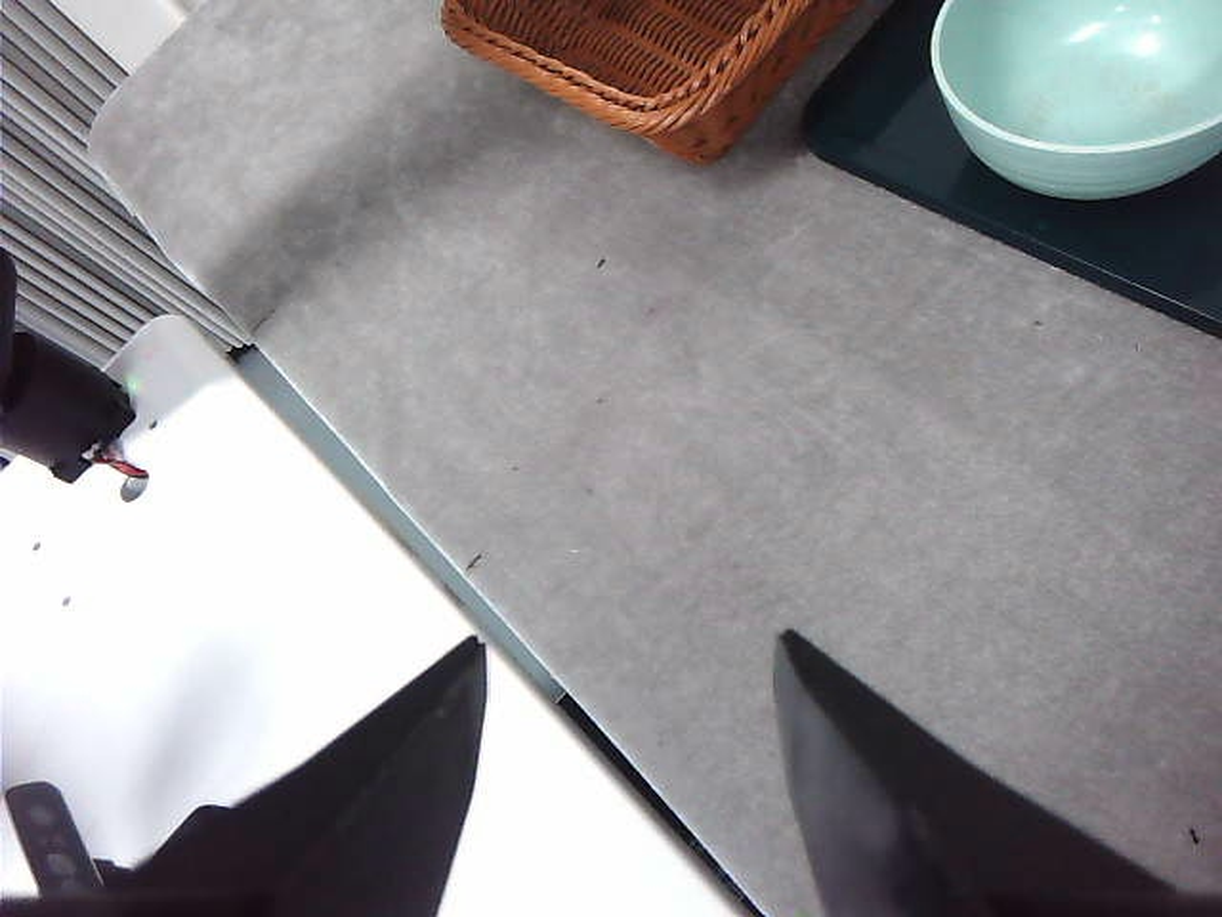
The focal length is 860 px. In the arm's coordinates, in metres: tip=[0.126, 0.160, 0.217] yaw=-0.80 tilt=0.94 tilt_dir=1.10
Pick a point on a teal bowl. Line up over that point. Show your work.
Teal bowl: pixel (1089, 100)
Spot straight below the gripper: (864, 814)
Offset right in the picture ≈ 0.125 m
Offset up in the picture ≈ 0.269 m
Picture right, in the arm's axes = (cos(yaw), sin(yaw)) = (cos(-0.80), sin(-0.80)) = (0.697, -0.717)
Picture up, in the arm's axes = (-sin(yaw), cos(yaw)) = (0.717, 0.697)
Move = offset right × picture right + offset up × picture up = 0.125 × (0.697, -0.717) + 0.269 × (0.717, 0.697) = (0.280, 0.098) m
Target = tip + move = (0.126, 0.160) + (0.280, 0.098) = (0.406, 0.258) m
Length of the move = √(0.280² + 0.098²) = 0.297 m
Lined up before the move (within 0.02 m)? 0.297 ≥ 0.02, so no
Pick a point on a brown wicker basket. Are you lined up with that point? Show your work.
Brown wicker basket: pixel (676, 58)
Spot straight below the gripper: (864, 814)
Offset right in the picture ≈ -0.048 m
Offset up in the picture ≈ 0.363 m
Picture right, in the arm's axes = (cos(yaw), sin(yaw)) = (cos(-0.80), sin(-0.80)) = (0.697, -0.717)
Picture up, in the arm's axes = (-sin(yaw), cos(yaw)) = (0.717, 0.697)
Move = offset right × picture right + offset up × picture up = -0.048 × (0.697, -0.717) + 0.363 × (0.717, 0.697) = (0.227, 0.287) m
Target = tip + move = (0.126, 0.160) + (0.227, 0.287) = (0.353, 0.447) m
Length of the move = √(0.227² + 0.287²) = 0.366 m
Lined up (within 0.02 m)? 0.366 ≥ 0.02, so no
